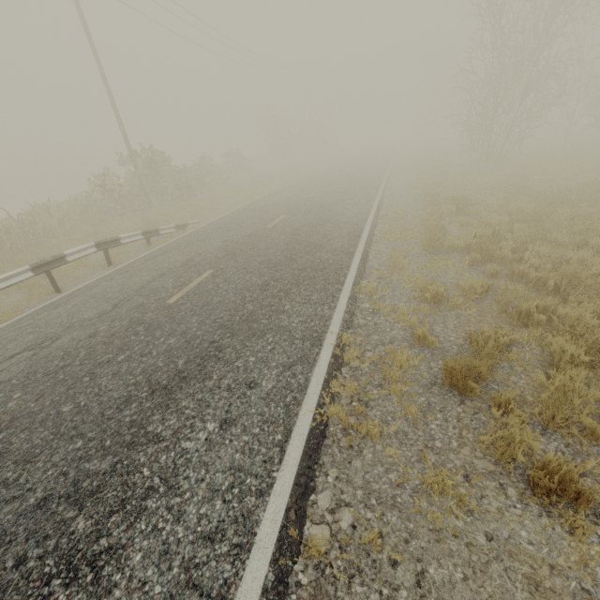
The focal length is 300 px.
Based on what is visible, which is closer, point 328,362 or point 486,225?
point 328,362

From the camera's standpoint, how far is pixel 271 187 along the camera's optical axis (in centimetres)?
2336

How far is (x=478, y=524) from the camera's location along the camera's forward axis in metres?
2.59

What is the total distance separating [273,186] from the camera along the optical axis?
23734 millimetres

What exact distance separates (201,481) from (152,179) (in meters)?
20.0

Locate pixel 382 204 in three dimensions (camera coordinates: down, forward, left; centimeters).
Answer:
(-432, 1362, -373)

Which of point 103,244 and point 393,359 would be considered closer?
point 393,359

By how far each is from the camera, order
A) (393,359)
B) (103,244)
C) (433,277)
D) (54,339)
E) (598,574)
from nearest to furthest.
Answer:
(598,574), (393,359), (54,339), (433,277), (103,244)

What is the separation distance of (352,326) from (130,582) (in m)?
4.15

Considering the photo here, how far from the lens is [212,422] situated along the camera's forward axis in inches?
141

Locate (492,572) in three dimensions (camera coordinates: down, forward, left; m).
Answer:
(2.10, 2.31, -1.48)

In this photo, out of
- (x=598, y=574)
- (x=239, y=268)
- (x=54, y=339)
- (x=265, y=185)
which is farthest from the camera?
(x=265, y=185)

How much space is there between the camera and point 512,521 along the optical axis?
8.47 ft

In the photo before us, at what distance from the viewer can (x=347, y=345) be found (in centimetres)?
490

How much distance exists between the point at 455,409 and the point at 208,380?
3.23 m

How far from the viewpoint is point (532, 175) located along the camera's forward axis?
15.1 metres

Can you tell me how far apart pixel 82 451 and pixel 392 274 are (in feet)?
20.6

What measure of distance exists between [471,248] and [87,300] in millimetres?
9645

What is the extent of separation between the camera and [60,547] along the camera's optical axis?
2.55m

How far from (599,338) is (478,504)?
2775 millimetres

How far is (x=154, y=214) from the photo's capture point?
48.8 ft

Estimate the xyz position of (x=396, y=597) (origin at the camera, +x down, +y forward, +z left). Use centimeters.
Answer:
(222, 224, -72)

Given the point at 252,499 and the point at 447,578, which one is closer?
the point at 447,578
